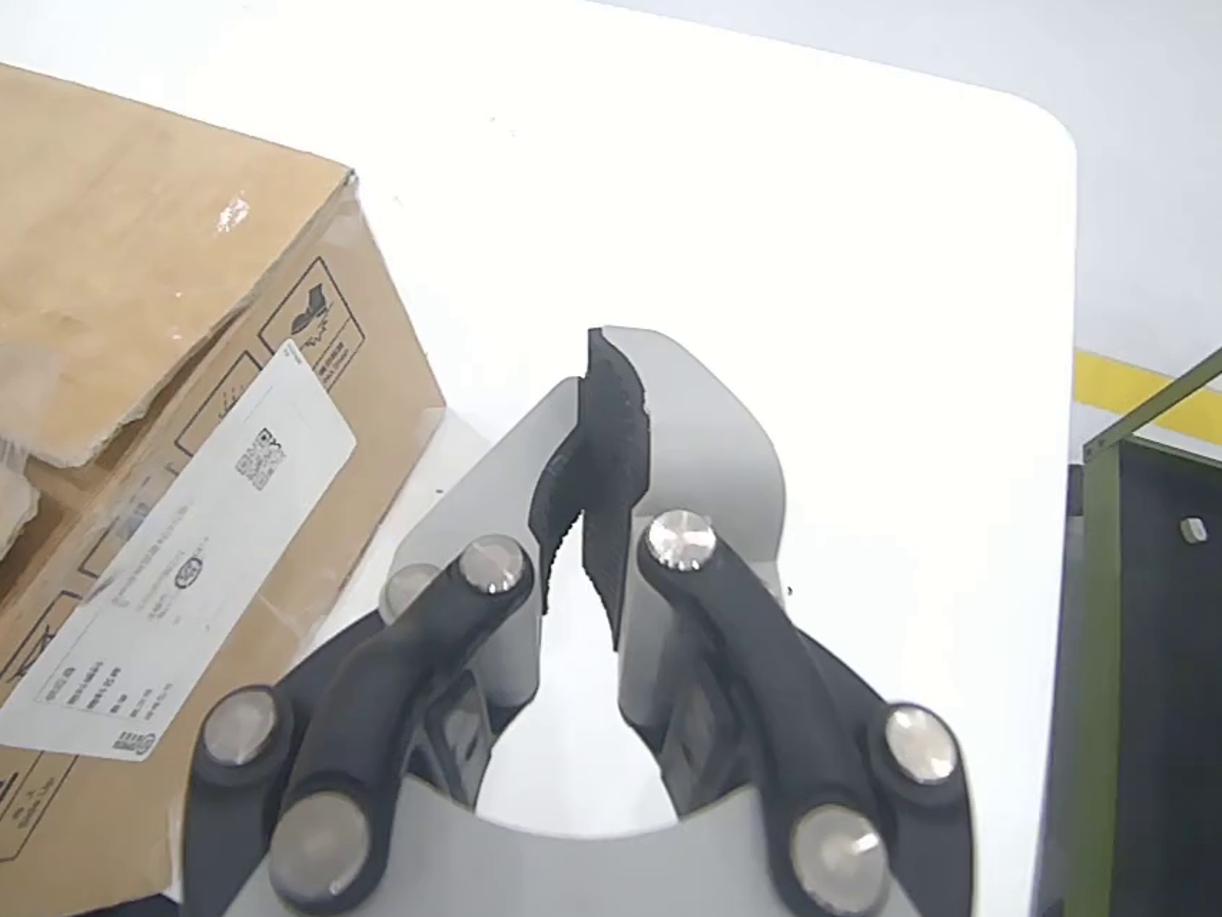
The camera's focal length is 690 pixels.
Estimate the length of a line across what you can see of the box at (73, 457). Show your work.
Physical size ≈ 27.7 cm
Opposite edges: (73, 86), (73, 911)
Size in pixels = 911 - 86 = 825 px
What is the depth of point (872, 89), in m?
0.469
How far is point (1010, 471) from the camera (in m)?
0.332
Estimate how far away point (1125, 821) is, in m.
0.646
